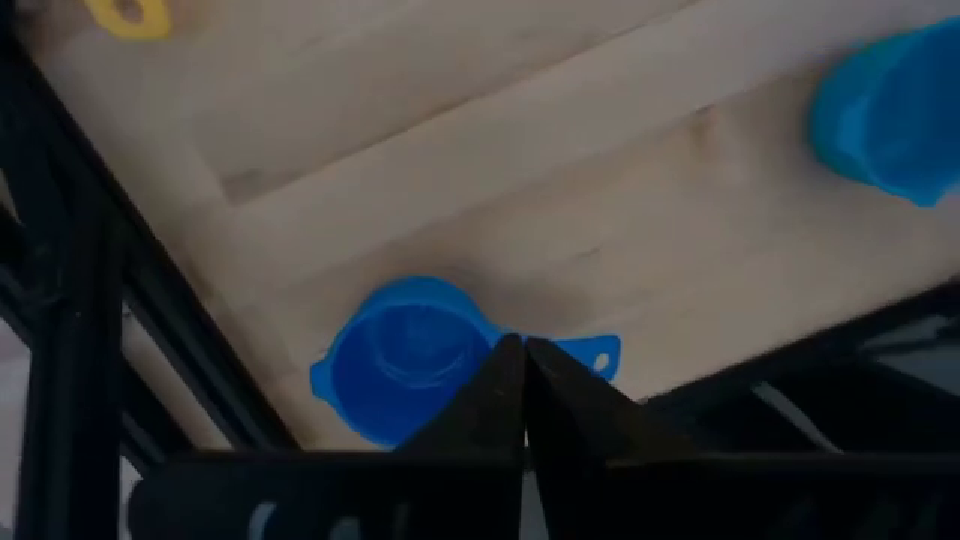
the blue cup at [405, 360] lateral offset from the gripper axis: Left 5cm
the blue cup at [405, 360] up/down offset (gripper frame): Down 8cm
approach-axis distance from the fingertips to the blue cup at [405, 360]: 14cm
